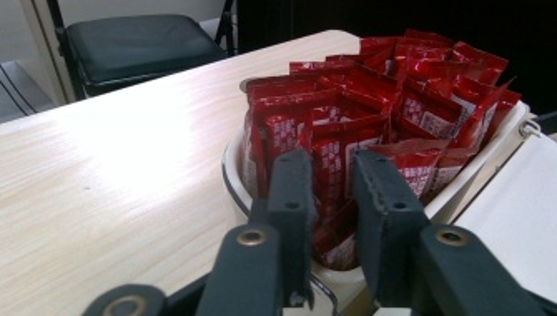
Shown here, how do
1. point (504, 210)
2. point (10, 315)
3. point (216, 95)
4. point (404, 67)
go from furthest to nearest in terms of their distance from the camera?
point (216, 95) → point (10, 315) → point (404, 67) → point (504, 210)

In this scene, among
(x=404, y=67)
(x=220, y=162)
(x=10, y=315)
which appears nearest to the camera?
(x=404, y=67)

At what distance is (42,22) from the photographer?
4.032ft

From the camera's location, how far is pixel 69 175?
307 millimetres

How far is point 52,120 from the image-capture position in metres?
0.361

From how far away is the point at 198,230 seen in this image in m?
0.273

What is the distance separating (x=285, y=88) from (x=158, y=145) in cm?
24.5

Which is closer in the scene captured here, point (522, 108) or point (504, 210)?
point (504, 210)

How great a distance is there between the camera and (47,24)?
1.240 metres

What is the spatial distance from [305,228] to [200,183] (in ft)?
0.816

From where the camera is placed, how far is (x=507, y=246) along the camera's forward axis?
0.426 feet

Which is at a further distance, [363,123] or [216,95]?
[216,95]

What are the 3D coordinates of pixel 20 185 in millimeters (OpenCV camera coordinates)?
(-204, 22, 294)

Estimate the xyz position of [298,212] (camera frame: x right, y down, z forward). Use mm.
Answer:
(4, 11, 71)

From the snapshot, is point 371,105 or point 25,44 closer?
point 371,105

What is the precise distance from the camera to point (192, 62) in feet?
3.293

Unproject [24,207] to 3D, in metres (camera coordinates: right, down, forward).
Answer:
(-0.190, 0.037, 0.277)

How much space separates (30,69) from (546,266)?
1.790 metres

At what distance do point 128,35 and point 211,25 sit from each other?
2.193 feet

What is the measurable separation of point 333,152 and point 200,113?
0.953 feet

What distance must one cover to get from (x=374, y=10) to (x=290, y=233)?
4.542 feet

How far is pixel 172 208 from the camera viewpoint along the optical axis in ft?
0.941

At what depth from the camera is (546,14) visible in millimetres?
930
